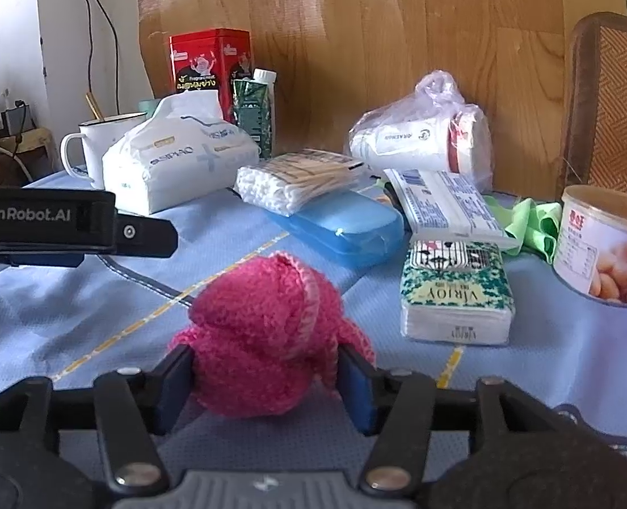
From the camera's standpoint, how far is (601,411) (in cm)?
14.6

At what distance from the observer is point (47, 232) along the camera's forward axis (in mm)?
120

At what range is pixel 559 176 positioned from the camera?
42.4cm

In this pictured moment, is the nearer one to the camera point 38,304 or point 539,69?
point 38,304

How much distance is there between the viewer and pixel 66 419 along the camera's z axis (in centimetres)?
7.6

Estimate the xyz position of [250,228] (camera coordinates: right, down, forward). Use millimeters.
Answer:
(-51, -22, 342)

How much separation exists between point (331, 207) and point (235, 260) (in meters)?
0.076

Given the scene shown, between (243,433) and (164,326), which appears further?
(164,326)

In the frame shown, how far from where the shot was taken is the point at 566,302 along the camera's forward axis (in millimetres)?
227

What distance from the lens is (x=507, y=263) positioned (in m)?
0.274

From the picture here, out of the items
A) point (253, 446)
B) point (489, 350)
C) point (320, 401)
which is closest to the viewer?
point (253, 446)

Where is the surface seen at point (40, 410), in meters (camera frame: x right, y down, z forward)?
(-0.053, 0.031, 0.066)

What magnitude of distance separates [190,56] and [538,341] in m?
0.508

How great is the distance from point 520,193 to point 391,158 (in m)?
0.173

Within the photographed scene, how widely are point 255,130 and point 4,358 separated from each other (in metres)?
0.401

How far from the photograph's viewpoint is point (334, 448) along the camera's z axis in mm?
147

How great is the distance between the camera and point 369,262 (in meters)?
0.260

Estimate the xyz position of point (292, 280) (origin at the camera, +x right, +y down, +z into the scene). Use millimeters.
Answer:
(-7, 9, 137)

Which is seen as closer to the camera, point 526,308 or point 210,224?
point 526,308

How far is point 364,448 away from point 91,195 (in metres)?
0.133

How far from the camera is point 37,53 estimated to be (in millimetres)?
612

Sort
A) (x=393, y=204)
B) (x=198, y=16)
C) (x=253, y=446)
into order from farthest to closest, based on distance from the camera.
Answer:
(x=198, y=16), (x=393, y=204), (x=253, y=446)

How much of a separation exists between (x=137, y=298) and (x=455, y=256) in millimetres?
192
